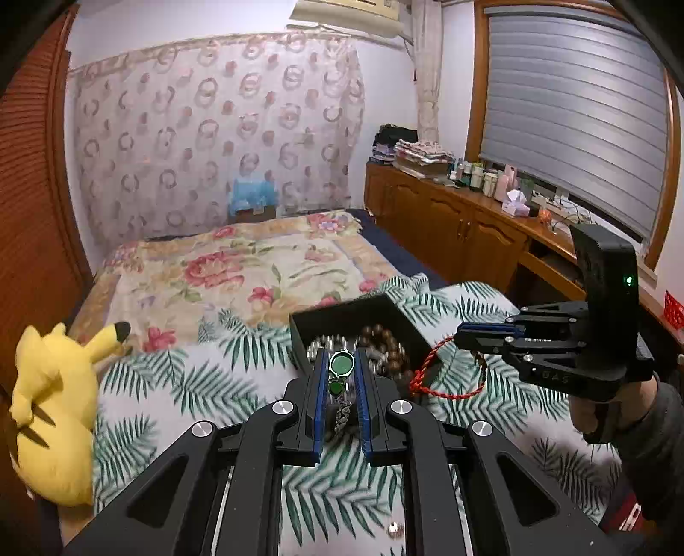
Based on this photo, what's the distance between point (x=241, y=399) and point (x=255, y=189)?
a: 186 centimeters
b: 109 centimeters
a
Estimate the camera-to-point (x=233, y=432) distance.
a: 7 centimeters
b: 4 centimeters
a
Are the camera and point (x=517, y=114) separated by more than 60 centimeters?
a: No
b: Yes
b
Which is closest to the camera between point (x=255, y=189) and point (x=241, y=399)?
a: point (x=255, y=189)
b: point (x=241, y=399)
b
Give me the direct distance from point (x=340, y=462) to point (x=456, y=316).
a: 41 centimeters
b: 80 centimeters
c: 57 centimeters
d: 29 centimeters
d
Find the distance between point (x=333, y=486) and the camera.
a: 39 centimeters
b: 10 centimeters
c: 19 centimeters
c
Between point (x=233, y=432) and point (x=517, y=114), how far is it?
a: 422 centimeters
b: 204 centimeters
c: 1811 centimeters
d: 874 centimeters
b
